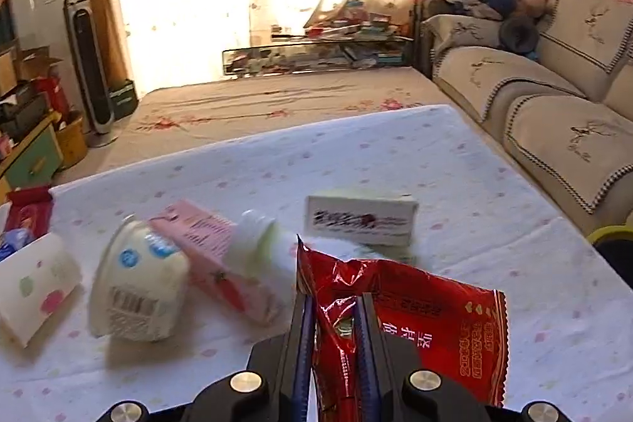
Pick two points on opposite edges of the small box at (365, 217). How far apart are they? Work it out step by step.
Actual size ≈ 7.1 cm
Edge pixels: (306, 214), (413, 221)
Size in the image = √((413 − 306)² + (221 − 214)²) = 107 px
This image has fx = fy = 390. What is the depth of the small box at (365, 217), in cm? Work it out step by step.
Depth = focal length × actual size / size in the image = 390 × 7.1 / 107 = 25.9 cm
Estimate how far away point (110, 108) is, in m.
2.12
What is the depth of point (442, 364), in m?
0.13
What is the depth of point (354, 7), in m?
2.46
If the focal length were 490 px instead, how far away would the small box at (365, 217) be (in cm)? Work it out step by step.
Depth = focal length × actual size / size in the image = 490 × 7.1 / 107 = 32.5 cm
